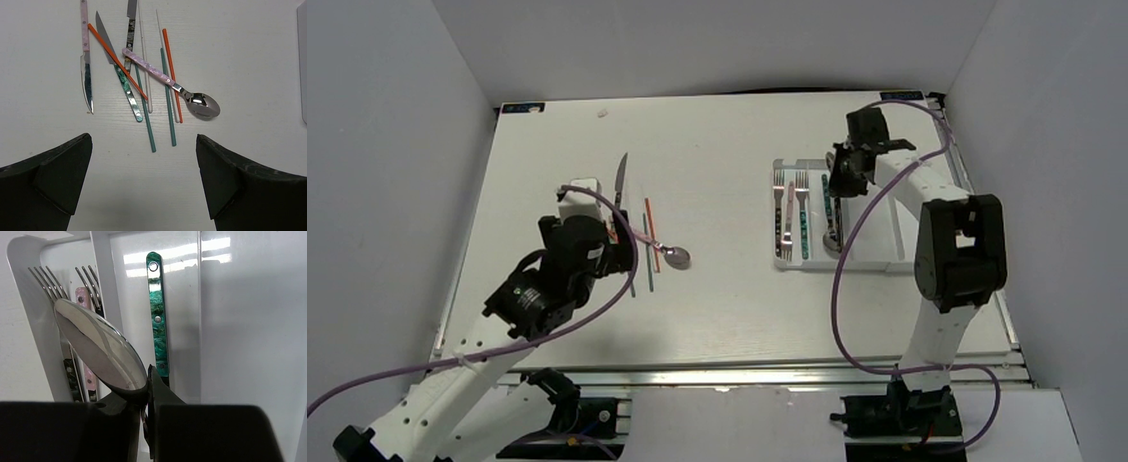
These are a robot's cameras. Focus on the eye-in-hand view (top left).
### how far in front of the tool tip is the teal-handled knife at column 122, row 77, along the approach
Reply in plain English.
I'd say 19.5 centimeters.

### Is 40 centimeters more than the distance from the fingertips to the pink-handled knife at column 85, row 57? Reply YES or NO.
YES

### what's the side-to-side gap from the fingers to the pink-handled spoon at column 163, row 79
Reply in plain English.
Approximately 2.8 centimeters right.

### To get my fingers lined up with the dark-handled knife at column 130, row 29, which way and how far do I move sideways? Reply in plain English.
Should be 3.4 centimeters left.

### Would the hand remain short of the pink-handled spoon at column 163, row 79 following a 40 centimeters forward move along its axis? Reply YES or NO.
NO

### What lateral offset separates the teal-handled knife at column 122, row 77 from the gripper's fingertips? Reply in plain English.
Around 4.7 centimeters left.

